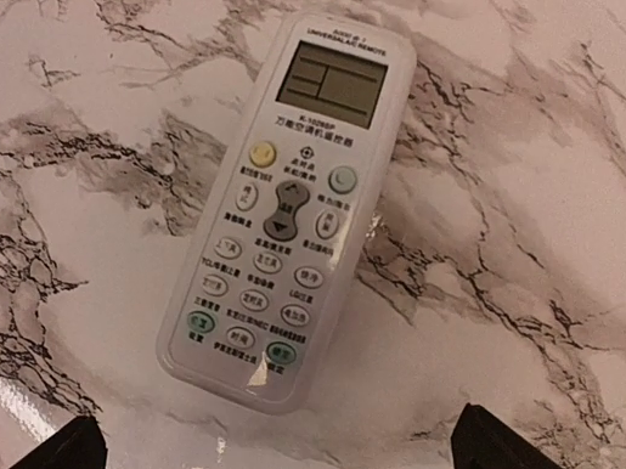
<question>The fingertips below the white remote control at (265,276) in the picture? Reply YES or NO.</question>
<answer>YES.</answer>
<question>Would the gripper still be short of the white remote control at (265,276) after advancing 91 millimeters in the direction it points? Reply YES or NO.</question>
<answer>NO.</answer>
